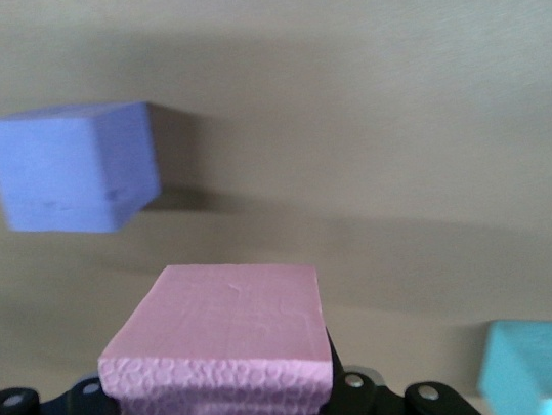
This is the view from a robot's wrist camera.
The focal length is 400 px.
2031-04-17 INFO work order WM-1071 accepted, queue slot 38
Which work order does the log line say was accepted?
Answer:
The accepted work order is WM-1071.
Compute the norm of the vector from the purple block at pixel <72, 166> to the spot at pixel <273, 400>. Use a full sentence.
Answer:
Measured in 3D, the distance from the purple block at pixel <72, 166> to the spot at pixel <273, 400> is 15.1 cm.
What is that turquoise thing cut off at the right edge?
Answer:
It looks like part of a plain block.
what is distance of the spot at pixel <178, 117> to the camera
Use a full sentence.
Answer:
The image puts the spot at pixel <178, 117> at a depth of 23.7 cm.
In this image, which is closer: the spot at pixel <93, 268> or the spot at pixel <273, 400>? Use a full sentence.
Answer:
The spot at pixel <93, 268> and the spot at pixel <273, 400> differ in depth, and the closer of them is the spot at pixel <273, 400>.
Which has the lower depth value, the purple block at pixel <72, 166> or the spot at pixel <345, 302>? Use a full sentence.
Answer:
Depth-wise, of the purple block at pixel <72, 166> and the spot at pixel <345, 302>, the nearer is the purple block at pixel <72, 166>.
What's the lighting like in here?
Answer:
Fairly dim, with soft shadows
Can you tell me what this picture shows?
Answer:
A pink block sits in front of black gripper parts at the bottom, with a blue block to the left and a turquoise one at the right edge, all against a plain beige-grey surface.
